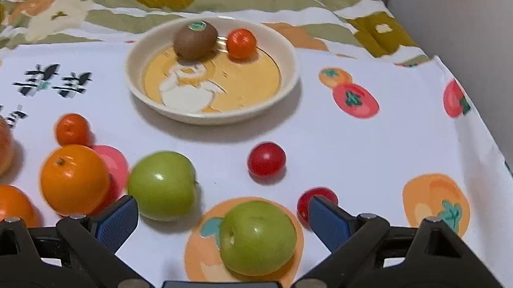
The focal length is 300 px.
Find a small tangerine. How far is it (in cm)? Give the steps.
Pixel: (242, 43)
Edges: (241, 28), (241, 62)
Size in pixels = 62 - 28 = 34 px
Physical size ≈ 4.2 cm
Distance from the camera = focal length × physical size / size in pixels = 300 × 4.2 / 34 = 37.1 cm
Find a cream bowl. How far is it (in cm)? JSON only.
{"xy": [140, 74], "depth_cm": 33.5}
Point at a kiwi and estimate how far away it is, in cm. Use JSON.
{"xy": [195, 39], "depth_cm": 34.4}
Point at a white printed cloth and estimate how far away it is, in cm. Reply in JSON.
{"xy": [378, 146], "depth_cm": 28.0}
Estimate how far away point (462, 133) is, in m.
0.270
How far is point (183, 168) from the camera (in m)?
0.212
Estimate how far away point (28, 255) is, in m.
0.062
